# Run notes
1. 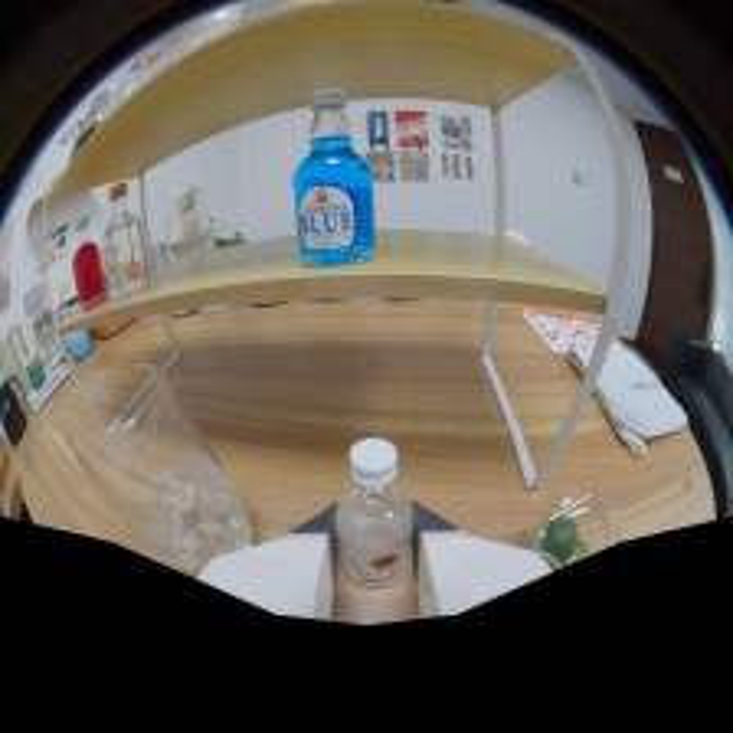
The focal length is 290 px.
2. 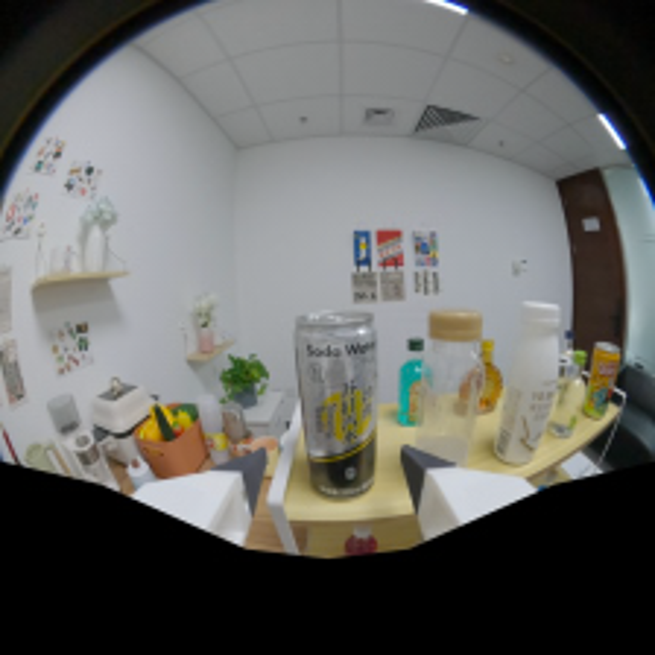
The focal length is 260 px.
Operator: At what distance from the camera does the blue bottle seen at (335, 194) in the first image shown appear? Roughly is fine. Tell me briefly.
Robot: Maybe 11 centimeters.
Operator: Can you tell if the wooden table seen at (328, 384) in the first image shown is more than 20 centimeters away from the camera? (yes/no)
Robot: Yes
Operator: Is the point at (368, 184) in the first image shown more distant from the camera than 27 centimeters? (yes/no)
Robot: No
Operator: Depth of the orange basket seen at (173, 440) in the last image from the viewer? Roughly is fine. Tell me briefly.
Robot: Depth: 52 centimeters.
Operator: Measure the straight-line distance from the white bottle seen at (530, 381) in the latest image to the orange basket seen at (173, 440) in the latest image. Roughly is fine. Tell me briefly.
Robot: My estimate is 70 centimeters.
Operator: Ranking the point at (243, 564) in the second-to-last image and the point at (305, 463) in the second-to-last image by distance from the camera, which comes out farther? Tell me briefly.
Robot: I'd go with the point at (305, 463) in the second-to-last image.
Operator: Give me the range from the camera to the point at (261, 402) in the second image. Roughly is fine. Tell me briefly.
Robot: Its depth is about 142 centimeters.
